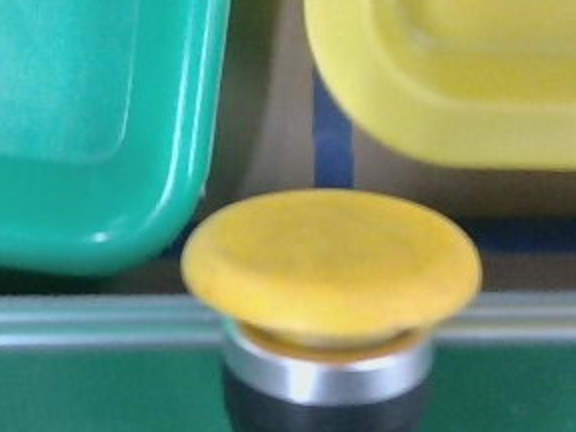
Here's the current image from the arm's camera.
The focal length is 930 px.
> Estimate the distance from the camera to pixel (457,83). Give it in cm.
21.6
> Is it pixel (379,373) or pixel (549,309) that's farther from the camera?
pixel (549,309)
> Say the depth of pixel (85,131). Give it in cm.
22.9
